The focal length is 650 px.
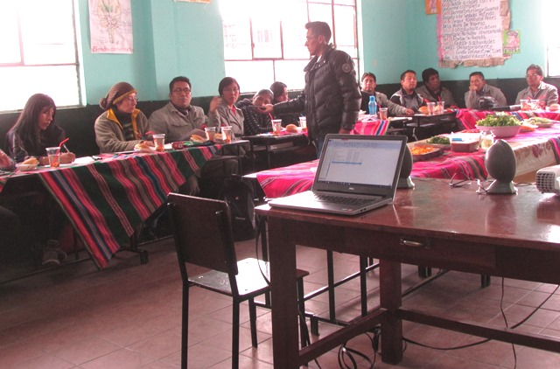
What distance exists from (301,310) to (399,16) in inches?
288

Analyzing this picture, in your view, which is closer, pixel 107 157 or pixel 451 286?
pixel 451 286

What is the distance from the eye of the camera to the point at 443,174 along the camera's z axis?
10.5 feet

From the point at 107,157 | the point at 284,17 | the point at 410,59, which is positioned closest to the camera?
the point at 107,157

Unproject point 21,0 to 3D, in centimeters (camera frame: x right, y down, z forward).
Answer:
(-208, -148, 525)

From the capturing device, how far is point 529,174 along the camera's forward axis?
3.98 meters

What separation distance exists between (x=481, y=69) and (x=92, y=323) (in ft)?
23.1

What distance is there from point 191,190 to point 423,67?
555cm

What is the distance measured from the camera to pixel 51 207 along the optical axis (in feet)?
14.8

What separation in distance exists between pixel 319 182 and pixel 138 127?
3.14 metres

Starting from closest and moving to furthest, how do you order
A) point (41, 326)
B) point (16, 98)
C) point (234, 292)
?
1. point (234, 292)
2. point (41, 326)
3. point (16, 98)

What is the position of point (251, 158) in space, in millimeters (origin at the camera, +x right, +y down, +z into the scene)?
(-256, -232, 5883)

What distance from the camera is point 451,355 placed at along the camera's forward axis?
2732mm

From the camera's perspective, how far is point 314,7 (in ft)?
26.6

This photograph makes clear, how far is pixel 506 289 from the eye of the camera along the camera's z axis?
3.53 m

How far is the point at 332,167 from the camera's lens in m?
2.42

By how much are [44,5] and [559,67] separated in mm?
6210

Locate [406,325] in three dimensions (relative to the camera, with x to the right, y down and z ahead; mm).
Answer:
(596, 666, 3084)

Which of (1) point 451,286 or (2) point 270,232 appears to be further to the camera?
(1) point 451,286

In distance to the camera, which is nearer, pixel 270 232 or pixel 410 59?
pixel 270 232

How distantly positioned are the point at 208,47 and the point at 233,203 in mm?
2119

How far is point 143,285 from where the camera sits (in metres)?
3.99

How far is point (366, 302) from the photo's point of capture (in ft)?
9.82
